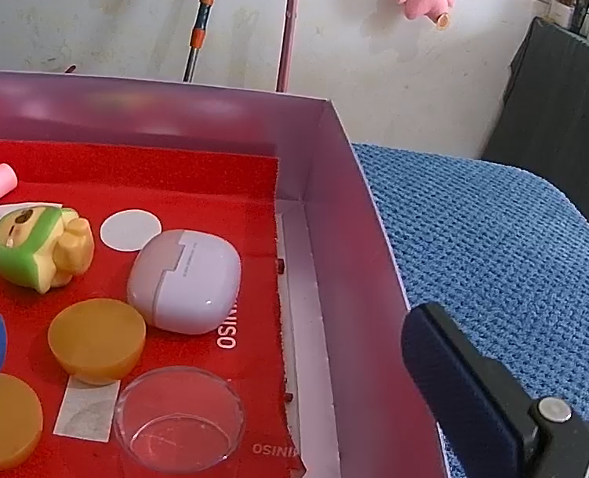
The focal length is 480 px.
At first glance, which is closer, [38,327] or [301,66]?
[38,327]

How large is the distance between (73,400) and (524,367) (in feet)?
0.674

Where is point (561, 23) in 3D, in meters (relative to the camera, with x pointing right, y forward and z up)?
(0.849, 1.201, 0.603)

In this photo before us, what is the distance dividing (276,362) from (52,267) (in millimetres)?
102

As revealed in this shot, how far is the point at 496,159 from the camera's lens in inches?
57.78

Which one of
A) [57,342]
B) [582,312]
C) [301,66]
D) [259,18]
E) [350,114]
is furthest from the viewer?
[350,114]

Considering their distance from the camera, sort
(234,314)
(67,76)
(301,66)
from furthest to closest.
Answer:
(301,66), (67,76), (234,314)

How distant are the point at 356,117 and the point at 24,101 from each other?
4.121ft

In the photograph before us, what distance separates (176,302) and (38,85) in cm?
15.2

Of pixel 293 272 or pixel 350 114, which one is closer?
pixel 293 272

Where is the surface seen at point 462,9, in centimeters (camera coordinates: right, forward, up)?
(51.6, 122.8, 63.4)

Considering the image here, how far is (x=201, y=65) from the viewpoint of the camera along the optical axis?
126.2cm

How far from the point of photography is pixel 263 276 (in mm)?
231

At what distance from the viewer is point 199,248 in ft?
0.667

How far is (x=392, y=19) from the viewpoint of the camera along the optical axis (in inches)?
48.38

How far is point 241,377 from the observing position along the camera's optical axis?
18.6 centimetres

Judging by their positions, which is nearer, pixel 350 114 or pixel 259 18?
pixel 259 18

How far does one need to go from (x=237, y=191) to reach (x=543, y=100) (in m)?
1.266

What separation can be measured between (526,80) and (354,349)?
1405 millimetres

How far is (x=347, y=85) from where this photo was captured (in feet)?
4.393

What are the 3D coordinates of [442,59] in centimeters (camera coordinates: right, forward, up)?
(45.8, 131.6, 50.9)

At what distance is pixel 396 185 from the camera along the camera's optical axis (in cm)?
33.7

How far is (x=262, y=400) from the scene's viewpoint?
7.05 inches
